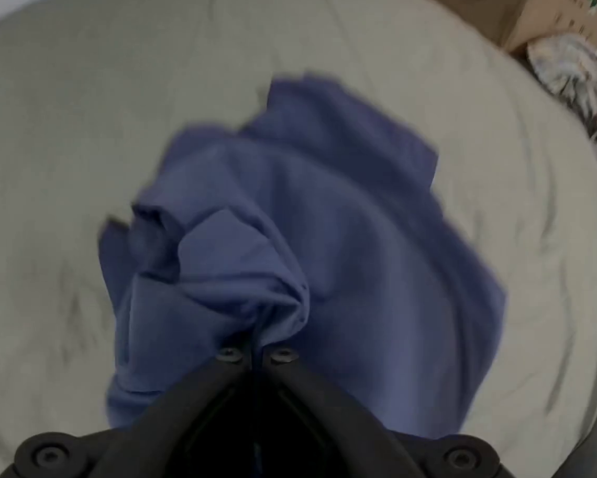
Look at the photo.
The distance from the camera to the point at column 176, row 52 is 0.299m.
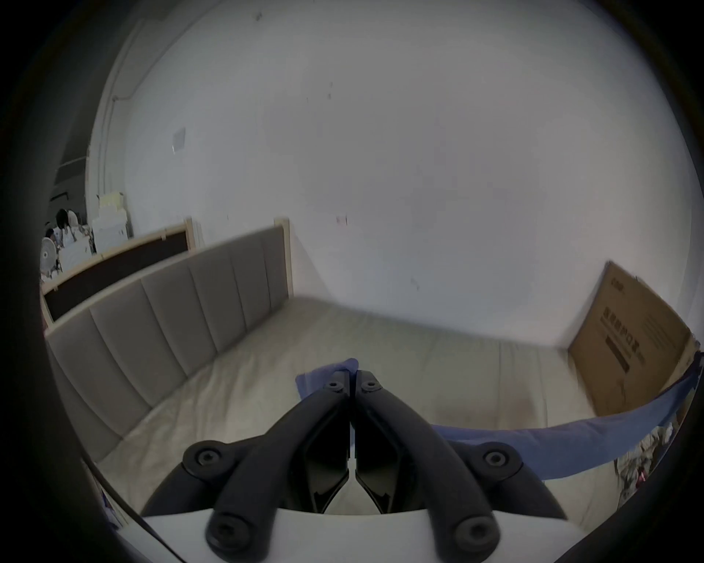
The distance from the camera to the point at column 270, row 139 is 0.764m.
